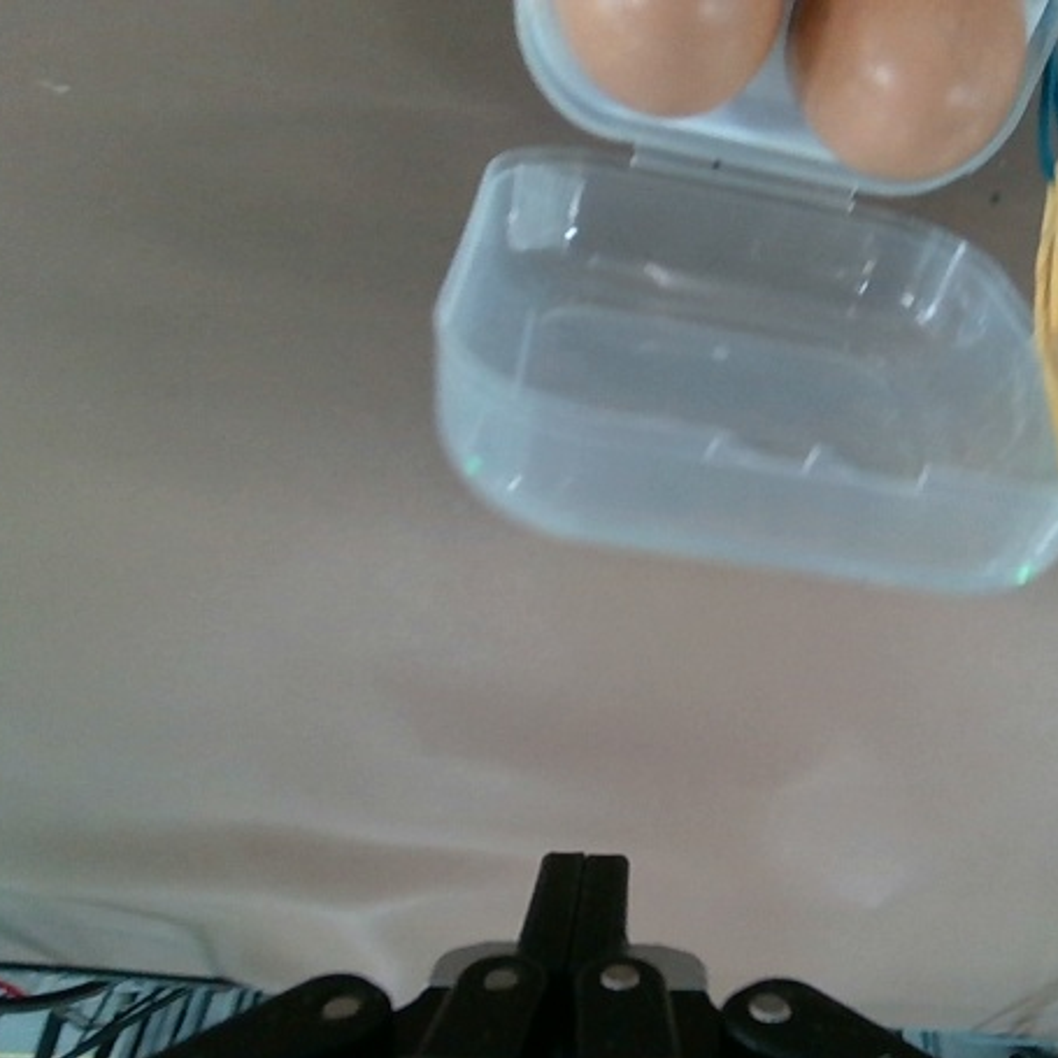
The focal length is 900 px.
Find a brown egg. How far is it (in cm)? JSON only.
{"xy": [905, 82], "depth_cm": 15.7}
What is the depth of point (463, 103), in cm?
20.7
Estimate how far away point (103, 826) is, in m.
0.457
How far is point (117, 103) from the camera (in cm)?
20.5
